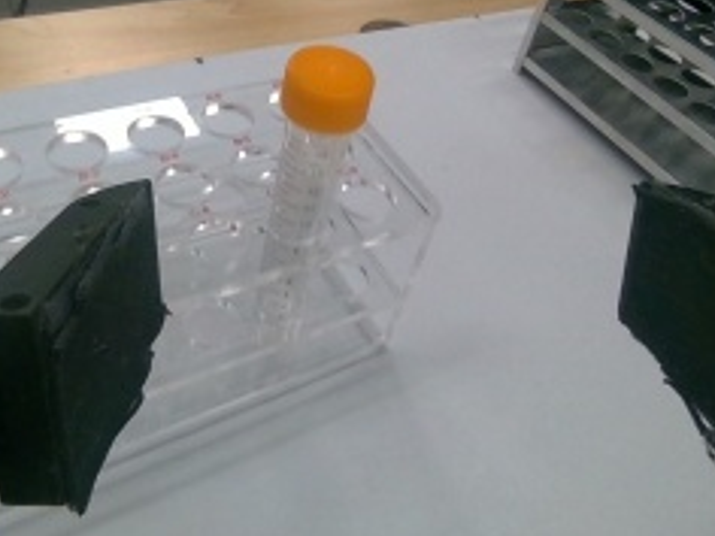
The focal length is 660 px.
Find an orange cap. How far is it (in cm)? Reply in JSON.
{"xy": [325, 92], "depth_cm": 14.7}
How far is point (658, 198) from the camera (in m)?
0.093
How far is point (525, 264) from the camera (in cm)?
28.8
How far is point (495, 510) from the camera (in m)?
0.208
